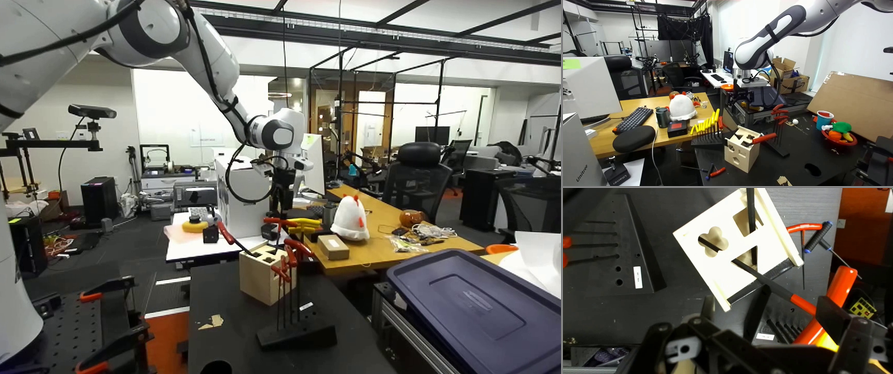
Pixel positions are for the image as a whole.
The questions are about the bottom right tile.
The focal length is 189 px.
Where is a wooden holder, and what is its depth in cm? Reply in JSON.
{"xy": [717, 271], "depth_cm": 28.2}
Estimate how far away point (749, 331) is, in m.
0.441
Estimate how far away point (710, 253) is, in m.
0.279
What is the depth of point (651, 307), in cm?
42.4
